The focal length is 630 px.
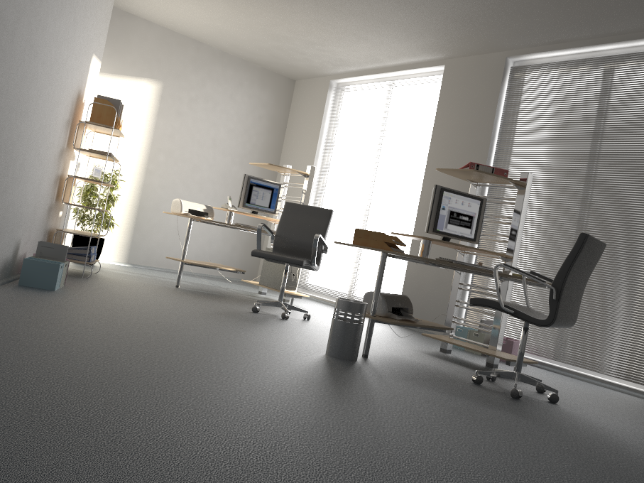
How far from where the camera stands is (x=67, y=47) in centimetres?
491

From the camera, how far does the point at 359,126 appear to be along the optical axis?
322 inches

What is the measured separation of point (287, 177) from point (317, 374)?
4.41 metres

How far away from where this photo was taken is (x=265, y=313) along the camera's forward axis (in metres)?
5.64

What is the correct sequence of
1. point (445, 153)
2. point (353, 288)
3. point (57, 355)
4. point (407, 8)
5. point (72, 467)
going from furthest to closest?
1. point (353, 288)
2. point (445, 153)
3. point (407, 8)
4. point (57, 355)
5. point (72, 467)

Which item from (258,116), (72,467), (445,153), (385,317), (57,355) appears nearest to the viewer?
(72,467)

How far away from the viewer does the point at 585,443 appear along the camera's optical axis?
2.95m

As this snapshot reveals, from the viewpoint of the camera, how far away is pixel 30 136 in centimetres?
437

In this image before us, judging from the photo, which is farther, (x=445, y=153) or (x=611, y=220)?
(x=445, y=153)

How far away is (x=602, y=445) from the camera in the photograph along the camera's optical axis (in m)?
2.98

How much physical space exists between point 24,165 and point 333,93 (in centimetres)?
495

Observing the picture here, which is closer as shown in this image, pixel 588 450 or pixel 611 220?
pixel 588 450

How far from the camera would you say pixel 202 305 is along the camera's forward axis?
5362 millimetres

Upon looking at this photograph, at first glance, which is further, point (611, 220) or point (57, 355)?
point (611, 220)

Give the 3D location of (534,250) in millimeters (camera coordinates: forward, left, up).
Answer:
(5842, -1976, -82)

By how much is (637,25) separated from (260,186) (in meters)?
3.96

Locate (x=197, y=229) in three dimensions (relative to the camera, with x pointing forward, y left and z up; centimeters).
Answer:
(838, 165, 17)

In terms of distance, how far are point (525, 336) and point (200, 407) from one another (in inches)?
96.0

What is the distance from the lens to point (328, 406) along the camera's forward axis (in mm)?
2714

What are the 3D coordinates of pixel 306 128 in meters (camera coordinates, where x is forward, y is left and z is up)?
(8.73, 0.22, 1.56)

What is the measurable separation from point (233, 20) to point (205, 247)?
2.99 m

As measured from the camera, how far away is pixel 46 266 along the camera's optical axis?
14.8 ft

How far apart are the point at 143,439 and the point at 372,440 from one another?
0.85 meters
